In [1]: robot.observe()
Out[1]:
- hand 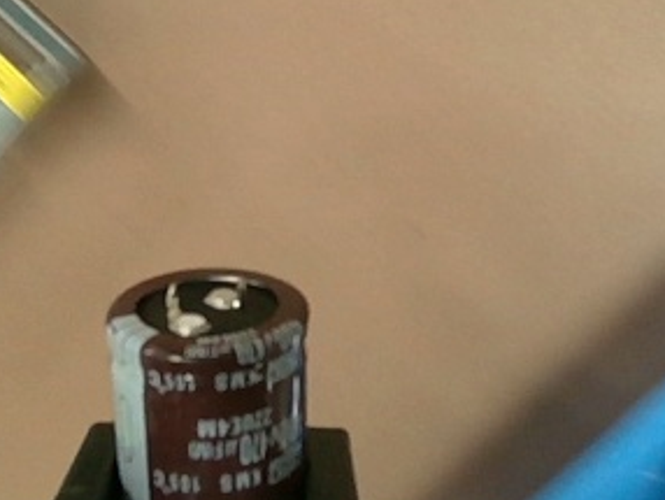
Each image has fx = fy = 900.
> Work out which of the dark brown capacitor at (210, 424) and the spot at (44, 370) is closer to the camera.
The dark brown capacitor at (210, 424)
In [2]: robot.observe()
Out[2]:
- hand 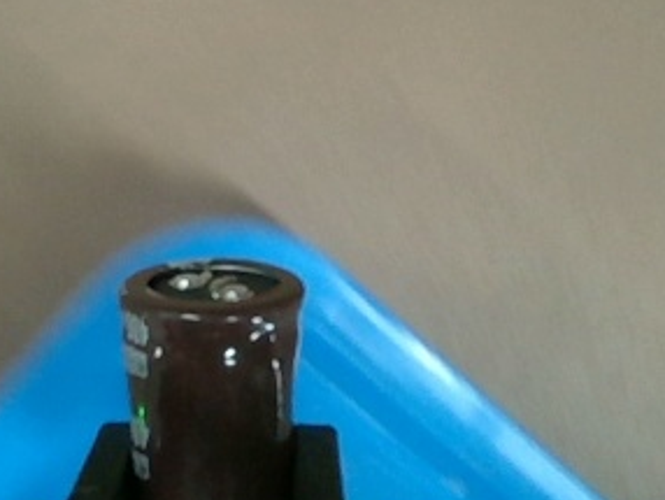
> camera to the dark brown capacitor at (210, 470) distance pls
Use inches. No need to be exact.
6 in
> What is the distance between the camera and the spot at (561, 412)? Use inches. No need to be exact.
10 in
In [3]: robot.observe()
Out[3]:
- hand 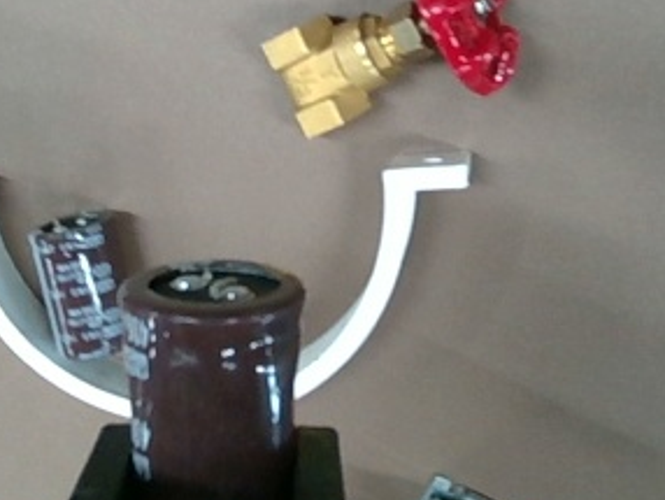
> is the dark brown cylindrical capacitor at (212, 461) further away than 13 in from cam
No
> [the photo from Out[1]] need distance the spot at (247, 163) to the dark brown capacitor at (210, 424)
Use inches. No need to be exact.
7 in
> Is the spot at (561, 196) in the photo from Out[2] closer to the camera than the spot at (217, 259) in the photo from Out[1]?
Yes
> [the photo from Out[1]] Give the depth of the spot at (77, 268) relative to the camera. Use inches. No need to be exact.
12 in
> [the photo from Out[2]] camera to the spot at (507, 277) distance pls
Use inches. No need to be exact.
9 in
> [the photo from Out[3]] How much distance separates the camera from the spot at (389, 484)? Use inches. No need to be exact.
13 in
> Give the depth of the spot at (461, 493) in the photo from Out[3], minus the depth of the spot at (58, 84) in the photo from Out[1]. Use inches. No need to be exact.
2 in
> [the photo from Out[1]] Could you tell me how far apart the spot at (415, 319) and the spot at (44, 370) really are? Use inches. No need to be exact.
5 in
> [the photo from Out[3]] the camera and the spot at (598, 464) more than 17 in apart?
No
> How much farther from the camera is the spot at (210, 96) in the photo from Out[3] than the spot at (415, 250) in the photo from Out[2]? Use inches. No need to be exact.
3 in
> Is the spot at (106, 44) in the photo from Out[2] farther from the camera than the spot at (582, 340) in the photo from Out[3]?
No
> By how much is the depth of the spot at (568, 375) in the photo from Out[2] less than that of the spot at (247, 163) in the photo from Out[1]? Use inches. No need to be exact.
2 in
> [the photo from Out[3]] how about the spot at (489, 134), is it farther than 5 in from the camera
Yes
